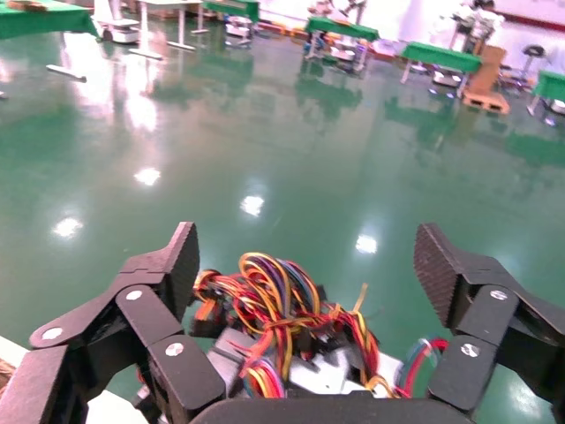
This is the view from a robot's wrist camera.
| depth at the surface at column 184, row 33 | 5.09 metres |
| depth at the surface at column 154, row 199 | 2.12 metres |
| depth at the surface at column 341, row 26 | 4.97 metres |
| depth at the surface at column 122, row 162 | 2.41 metres |
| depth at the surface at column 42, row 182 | 2.15 metres |
